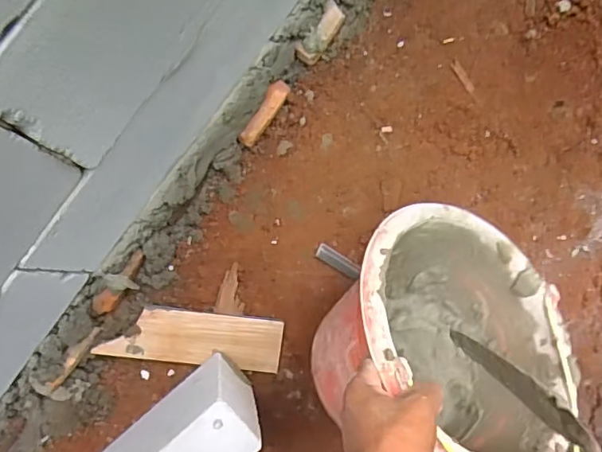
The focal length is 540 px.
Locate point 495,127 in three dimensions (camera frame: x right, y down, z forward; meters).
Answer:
(0.294, -0.149, 0.814)

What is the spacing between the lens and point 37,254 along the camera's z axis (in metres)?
0.52

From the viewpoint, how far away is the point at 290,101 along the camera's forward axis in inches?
31.41

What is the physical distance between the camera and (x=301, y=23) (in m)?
0.76

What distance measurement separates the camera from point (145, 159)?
0.61 metres

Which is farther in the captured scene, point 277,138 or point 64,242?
point 277,138

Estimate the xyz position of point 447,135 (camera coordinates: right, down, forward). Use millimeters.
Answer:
(227, -140, 831)

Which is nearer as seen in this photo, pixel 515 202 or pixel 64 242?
pixel 64 242

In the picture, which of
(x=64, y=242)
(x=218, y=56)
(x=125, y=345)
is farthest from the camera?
(x=125, y=345)

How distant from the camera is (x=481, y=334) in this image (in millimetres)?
697

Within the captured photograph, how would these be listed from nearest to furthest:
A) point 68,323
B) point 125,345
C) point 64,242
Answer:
point 64,242 < point 68,323 < point 125,345

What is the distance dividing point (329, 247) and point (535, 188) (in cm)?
31.4

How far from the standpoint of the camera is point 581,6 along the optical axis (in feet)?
2.40

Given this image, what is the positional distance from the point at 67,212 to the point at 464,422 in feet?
1.66

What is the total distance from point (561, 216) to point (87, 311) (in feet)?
2.23

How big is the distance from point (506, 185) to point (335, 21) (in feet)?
1.14

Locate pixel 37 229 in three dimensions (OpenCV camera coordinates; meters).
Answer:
(-0.241, 0.003, 0.491)

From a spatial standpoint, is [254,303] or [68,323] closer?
[68,323]

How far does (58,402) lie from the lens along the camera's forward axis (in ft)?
2.47

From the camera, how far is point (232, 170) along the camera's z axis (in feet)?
2.57

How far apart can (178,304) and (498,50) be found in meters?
0.61

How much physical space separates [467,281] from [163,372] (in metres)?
0.45

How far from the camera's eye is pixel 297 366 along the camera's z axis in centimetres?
79.4
